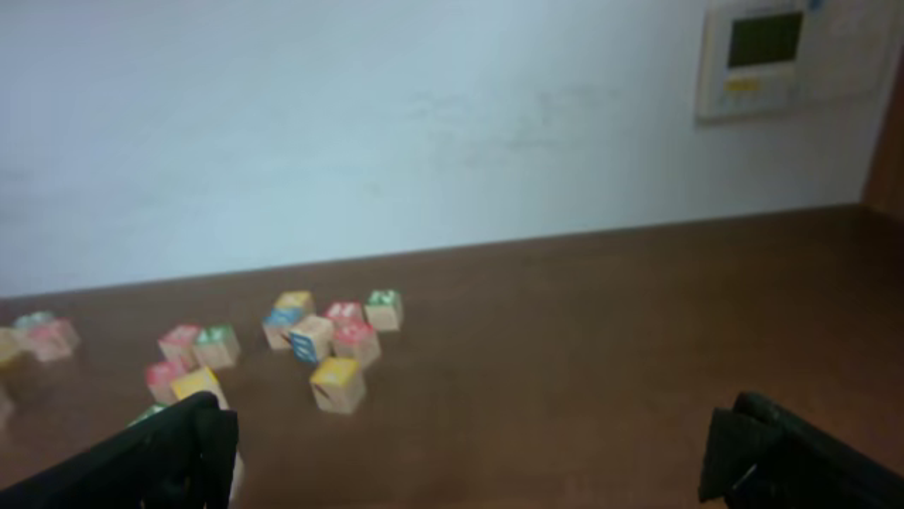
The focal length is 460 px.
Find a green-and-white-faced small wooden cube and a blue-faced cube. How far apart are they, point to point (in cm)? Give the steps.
Green-and-white-faced small wooden cube: at (384, 303), depth ≈ 46.8 cm
Blue-faced cube: at (312, 332), depth ≈ 43.2 cm
Offset across the image ≈ 6.7 cm
Depth offset = 46.8 - 43.2 = 3.6 cm
Distance = √(offset across the image² + depth offset²) = √(6.7² + 3.6²) = 7.6 cm
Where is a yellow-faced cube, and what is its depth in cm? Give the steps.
Position in the image: (336, 381)
Opposite edges: (338, 358), (338, 412)
Span in pixels = 412 - 358 = 54 px
Real span ≈ 4.3 cm
Distance from the camera = focal length · real span / span in pixels = 460 · 4.3 / 54 = 36.6 cm
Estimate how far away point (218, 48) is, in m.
0.543
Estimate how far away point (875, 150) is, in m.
0.611
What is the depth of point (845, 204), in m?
0.640
